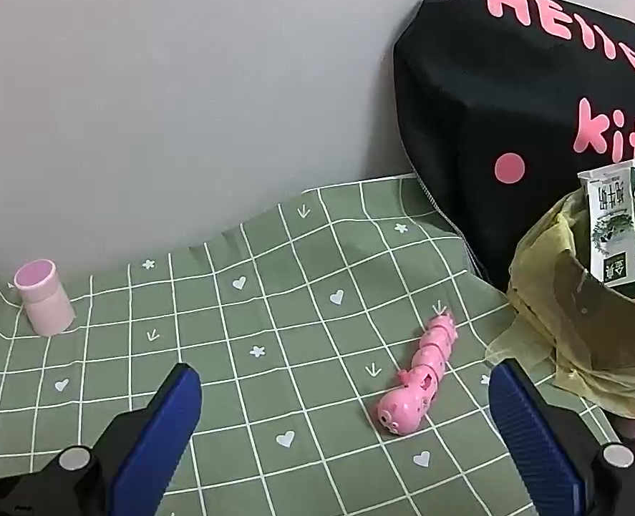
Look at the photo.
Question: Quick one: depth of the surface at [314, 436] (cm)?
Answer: ~32.5 cm

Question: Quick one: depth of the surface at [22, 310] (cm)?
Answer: ~41.8 cm

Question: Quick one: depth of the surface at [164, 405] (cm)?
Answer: ~9.4 cm

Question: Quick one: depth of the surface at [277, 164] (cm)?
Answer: ~48.0 cm

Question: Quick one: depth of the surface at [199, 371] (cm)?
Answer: ~37.6 cm

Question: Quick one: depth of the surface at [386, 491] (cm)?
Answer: ~28.4 cm

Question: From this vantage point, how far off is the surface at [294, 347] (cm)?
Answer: ~40.2 cm

